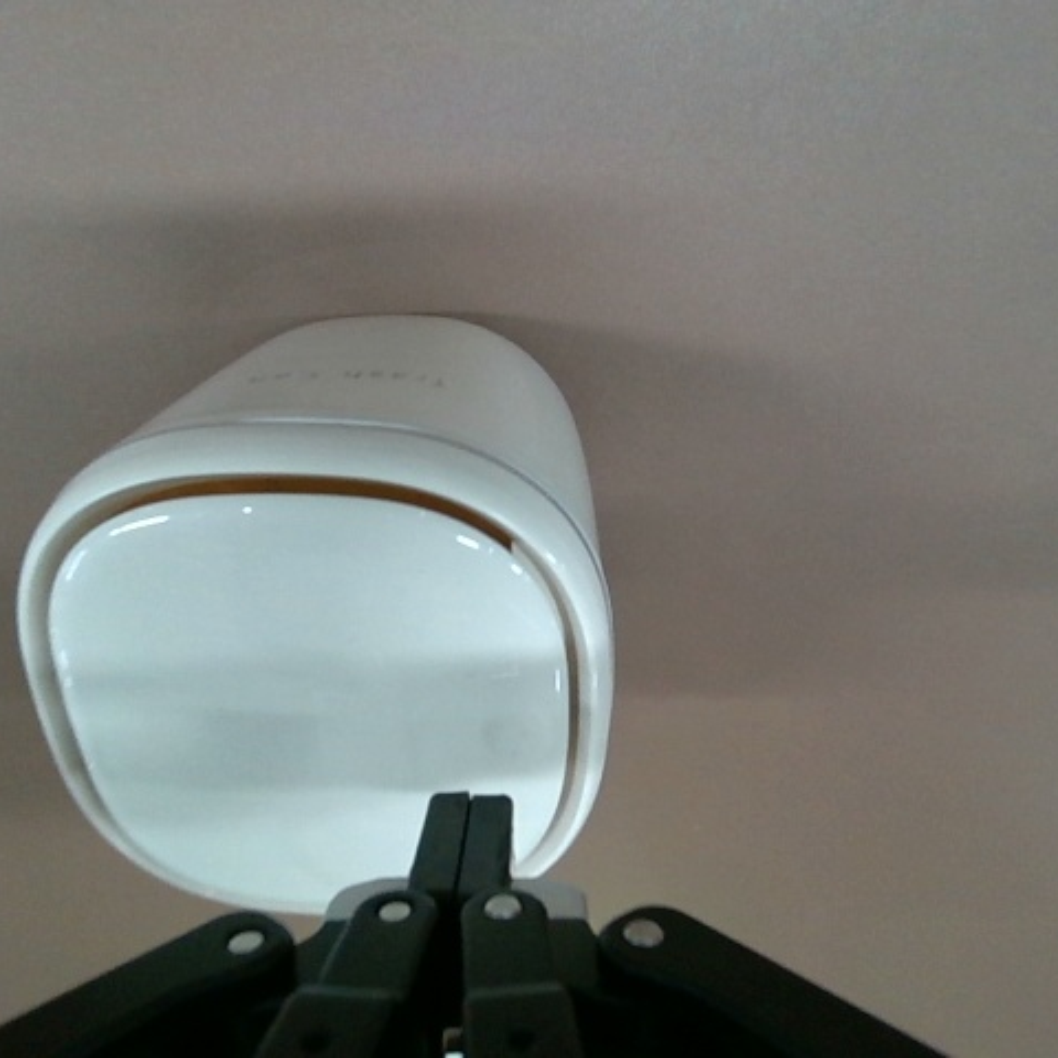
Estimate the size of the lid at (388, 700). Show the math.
Actual span ≈ 11.5 cm
Edges: (62, 700), (574, 700)
Apparent span = 574 - 62 = 512 px
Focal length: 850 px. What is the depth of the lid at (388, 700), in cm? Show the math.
Depth = focal length * actual span / apparent span = 850 * 11.5 / 512 = 19.1 cm
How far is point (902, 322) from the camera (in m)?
0.28
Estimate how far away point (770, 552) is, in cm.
32.1
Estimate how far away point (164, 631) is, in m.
0.18
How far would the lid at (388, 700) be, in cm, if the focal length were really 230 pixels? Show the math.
Depth = focal length * actual span / apparent span = 230 * 11.5 / 512 = 5.2 cm
